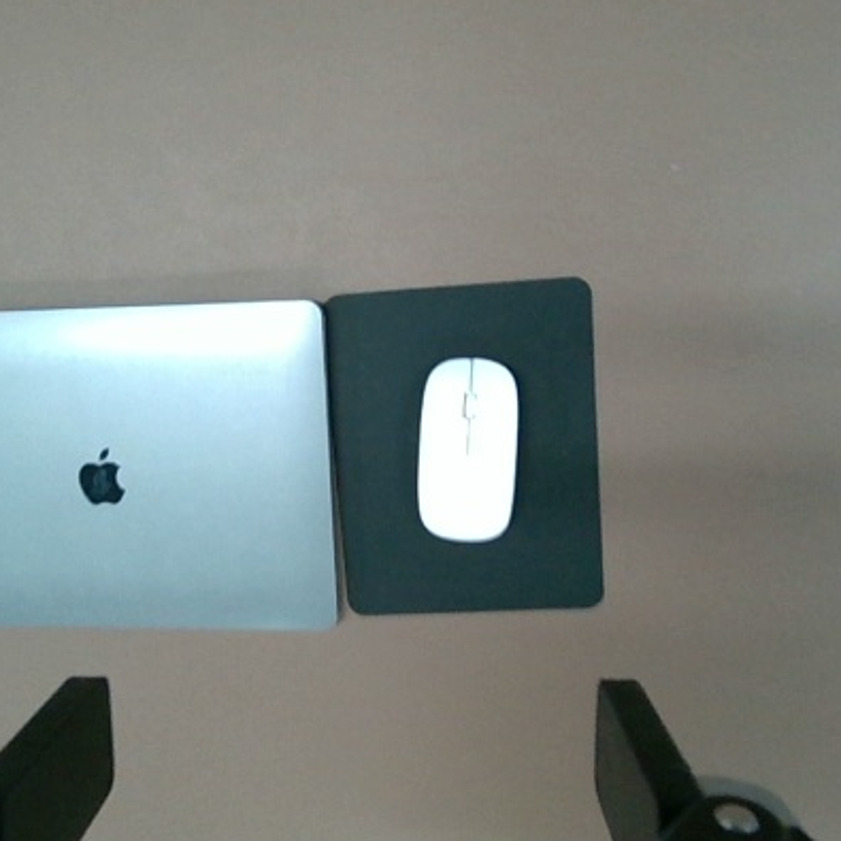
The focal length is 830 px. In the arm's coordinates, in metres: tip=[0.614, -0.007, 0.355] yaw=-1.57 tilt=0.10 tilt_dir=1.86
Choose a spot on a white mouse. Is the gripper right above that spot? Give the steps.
White mouse: at (467, 452)
Spot straight below the gripper: (442, 447)
Gap right in the image ≈ 0.015 m
Gap up in the image ≈ -0.003 m
Image right, in the arm's axes = (cos(yaw), sin(yaw)) = (cos(-1.57), sin(-1.57)) = (0.001, -1.000)
Image up, in the arm's axes = (-sin(yaw), cos(yaw)) = (1.000, 0.001)
Move = gap right × image right + gap up × image up = 0.015 × (0.001, -1.000) + (-0.003) × (1.000, 0.001) = (-0.003, -0.015) m
Target = tip + move = (0.614, -0.007) + (-0.003, -0.015) = (0.611, -0.022) m
Length of the move = √((-0.003)² + (-0.015)²) = 0.015 m
Lined up (within 0.02 m)? 0.015 < 0.02, so yes
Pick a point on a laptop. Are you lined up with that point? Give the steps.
Laptop: at (96, 465)
Spot straight below the gripper: (442, 447)
Gap right in the image ≈ -0.222 m
Gap up in the image ≈ -0.012 m
Image right, in the arm's axes = (cos(yaw), sin(yaw)) = (cos(-1.57), sin(-1.57)) = (0.001, -1.000)
Image up, in the arm's axes = (-sin(yaw), cos(yaw)) = (1.000, 0.001)
Move = gap right × image right + gap up × image up = -0.222 × (0.001, -1.000) + (-0.012) × (1.000, 0.001) = (-0.012, 0.222) m
Target = tip + move = (0.614, -0.007) + (-0.012, 0.222) = (0.602, 0.215) m
Length of the move = √((-0.012)² + 0.222²) = 0.222 m
Lined up (within 0.02 m)? 0.222 ≥ 0.02, so no
